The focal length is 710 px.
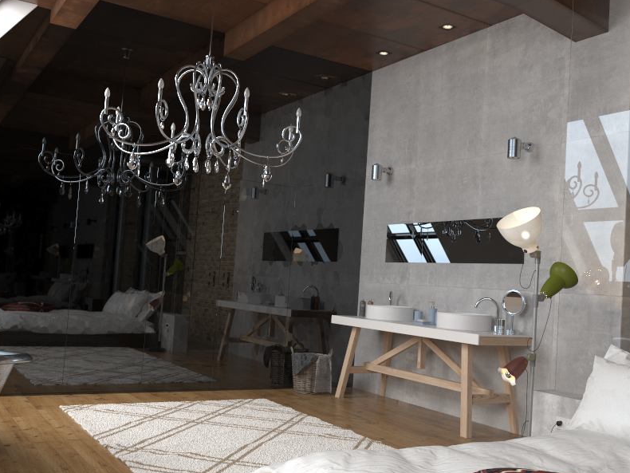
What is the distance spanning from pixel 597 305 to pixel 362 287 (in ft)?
11.4

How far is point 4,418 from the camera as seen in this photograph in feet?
16.0

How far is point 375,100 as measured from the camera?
7501 mm

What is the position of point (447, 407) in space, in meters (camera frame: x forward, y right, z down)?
(6.10, 1.15, 1.48)

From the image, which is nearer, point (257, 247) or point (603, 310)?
point (603, 310)

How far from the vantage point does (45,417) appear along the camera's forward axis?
499cm

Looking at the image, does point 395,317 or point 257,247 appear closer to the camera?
point 395,317

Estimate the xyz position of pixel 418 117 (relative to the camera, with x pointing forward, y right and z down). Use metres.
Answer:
(6.83, 1.00, -1.15)

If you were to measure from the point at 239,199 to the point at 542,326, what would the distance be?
3.04 metres

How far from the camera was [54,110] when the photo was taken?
595cm

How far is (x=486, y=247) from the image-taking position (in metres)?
5.86

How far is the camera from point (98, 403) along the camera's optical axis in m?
5.65

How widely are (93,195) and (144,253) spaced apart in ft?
2.18

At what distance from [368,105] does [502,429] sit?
368cm

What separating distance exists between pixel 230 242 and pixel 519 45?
3.10 meters

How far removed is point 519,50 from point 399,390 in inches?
128

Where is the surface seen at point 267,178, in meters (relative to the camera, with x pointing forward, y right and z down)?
(5.17, -0.34, -0.42)

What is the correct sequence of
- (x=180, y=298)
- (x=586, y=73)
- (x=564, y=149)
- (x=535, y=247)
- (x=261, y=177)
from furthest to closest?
1. (x=261, y=177)
2. (x=180, y=298)
3. (x=564, y=149)
4. (x=586, y=73)
5. (x=535, y=247)

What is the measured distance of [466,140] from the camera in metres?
6.21

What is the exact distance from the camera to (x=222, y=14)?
6279 mm

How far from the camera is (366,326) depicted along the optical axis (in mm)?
6276

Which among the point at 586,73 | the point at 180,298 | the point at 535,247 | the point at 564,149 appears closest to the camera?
the point at 535,247

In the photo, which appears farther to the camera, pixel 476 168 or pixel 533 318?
pixel 476 168
